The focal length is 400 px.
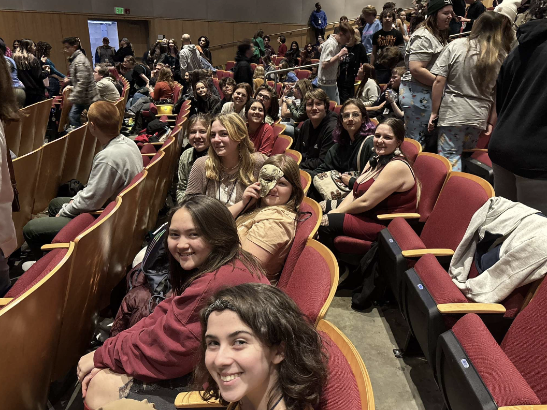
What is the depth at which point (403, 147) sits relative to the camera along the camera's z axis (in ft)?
9.75

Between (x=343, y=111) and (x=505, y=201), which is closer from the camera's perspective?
(x=505, y=201)

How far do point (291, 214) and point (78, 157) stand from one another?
2586 mm

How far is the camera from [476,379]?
3.55 ft

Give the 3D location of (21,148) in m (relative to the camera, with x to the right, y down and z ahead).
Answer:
(-2.82, -0.64, 4.42)

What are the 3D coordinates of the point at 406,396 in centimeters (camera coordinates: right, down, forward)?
(57, 81, 168)

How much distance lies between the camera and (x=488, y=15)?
8.04ft

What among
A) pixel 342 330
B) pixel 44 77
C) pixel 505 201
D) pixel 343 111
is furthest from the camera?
pixel 44 77

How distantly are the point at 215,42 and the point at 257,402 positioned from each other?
13.9 m

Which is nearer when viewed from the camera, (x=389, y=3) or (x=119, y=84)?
(x=389, y=3)

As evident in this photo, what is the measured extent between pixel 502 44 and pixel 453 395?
2304 mm

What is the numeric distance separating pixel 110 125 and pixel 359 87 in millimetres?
3380

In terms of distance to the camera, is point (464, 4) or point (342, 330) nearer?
point (342, 330)

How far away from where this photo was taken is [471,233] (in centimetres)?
159

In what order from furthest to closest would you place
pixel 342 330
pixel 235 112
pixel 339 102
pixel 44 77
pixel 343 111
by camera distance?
pixel 44 77, pixel 339 102, pixel 235 112, pixel 343 111, pixel 342 330

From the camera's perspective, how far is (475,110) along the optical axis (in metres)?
2.65

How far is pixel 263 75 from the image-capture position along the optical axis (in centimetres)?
656

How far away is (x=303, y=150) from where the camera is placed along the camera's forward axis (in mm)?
3805

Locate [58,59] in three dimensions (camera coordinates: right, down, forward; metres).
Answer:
(-6.42, -4.33, 11.78)

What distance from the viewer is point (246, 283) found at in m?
1.01

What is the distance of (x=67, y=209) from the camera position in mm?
2417

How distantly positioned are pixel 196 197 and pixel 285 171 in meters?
0.65

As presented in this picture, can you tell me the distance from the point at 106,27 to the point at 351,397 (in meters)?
13.7
